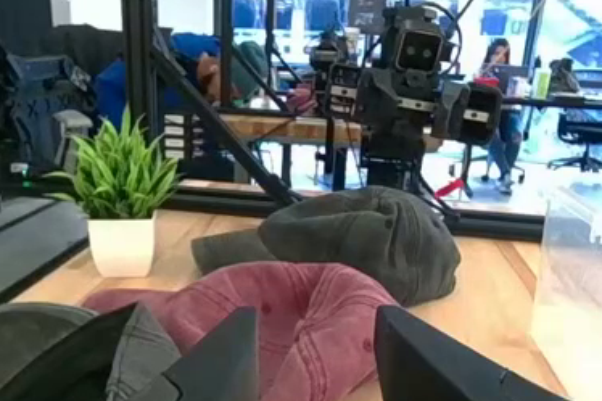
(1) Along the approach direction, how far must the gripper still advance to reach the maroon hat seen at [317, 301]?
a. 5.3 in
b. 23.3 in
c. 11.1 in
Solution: c
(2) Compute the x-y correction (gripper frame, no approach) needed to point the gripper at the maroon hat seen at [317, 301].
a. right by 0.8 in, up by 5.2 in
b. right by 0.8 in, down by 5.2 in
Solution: b
